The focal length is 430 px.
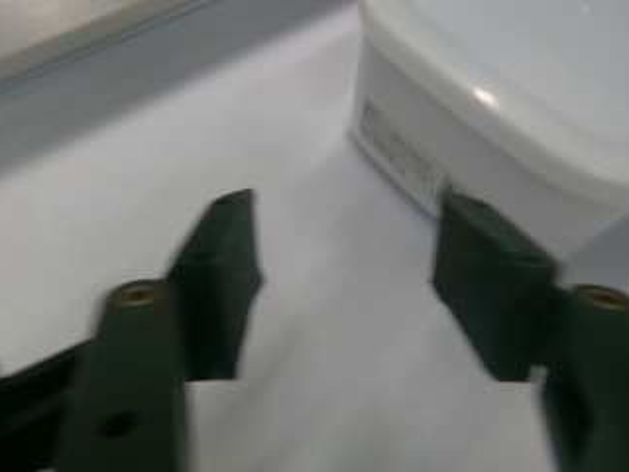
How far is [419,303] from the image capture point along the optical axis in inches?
5.97

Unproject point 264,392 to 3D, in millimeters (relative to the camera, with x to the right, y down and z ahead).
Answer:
(-16, 49, 133)

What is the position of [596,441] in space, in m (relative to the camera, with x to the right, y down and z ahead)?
(0.036, 0.026, 0.054)

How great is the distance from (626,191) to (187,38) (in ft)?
0.652

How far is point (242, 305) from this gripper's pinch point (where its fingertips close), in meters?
0.035

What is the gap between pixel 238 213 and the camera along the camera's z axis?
0.315ft

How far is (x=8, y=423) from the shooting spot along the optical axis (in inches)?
2.45

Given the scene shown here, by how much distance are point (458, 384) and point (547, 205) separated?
0.206ft

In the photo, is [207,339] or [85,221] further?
[85,221]

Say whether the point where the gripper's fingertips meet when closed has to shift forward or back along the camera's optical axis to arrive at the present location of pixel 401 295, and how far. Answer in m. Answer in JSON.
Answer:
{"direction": "forward", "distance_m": 0.041}

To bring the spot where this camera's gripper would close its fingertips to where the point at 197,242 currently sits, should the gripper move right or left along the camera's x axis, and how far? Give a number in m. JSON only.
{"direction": "left", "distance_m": 0.034}

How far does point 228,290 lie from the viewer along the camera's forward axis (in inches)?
3.24

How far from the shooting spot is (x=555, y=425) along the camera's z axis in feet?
0.224

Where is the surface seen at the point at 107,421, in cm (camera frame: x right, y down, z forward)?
(-2.5, 2.2, 5.1)

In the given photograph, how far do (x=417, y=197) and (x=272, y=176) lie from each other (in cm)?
5.9

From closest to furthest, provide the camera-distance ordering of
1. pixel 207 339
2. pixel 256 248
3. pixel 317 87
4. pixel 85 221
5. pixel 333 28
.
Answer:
pixel 207 339 → pixel 256 248 → pixel 85 221 → pixel 317 87 → pixel 333 28

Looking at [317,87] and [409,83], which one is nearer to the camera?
[409,83]

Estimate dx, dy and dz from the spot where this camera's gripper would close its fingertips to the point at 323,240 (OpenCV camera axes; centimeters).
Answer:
(-0.8, 0.0, 5.1)

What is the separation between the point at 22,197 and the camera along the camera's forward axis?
16.2 centimetres

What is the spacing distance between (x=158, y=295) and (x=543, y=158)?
0.323 ft

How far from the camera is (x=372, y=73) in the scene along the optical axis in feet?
0.471

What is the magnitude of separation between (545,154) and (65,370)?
116mm

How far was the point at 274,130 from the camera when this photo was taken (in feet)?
0.615

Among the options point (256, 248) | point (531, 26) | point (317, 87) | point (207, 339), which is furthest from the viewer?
point (317, 87)

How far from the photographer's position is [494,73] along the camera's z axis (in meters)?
0.118

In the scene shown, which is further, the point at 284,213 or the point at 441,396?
the point at 284,213

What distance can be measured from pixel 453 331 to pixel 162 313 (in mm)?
109
